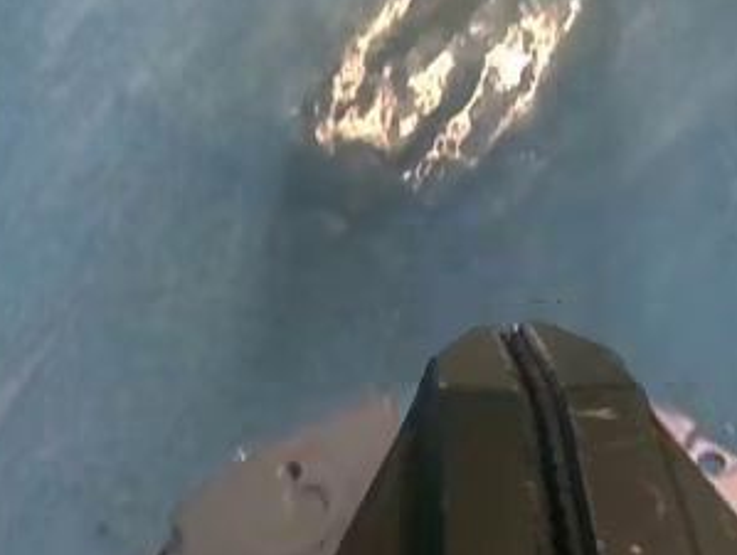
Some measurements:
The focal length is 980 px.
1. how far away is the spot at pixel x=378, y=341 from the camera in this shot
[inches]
7.4 in.
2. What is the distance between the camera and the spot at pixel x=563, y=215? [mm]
217 mm.
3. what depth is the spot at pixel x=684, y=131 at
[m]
0.241 m.
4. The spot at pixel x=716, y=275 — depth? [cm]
21.2 cm.
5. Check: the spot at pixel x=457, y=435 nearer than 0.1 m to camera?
Yes.
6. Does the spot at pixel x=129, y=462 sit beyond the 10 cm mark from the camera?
Yes.
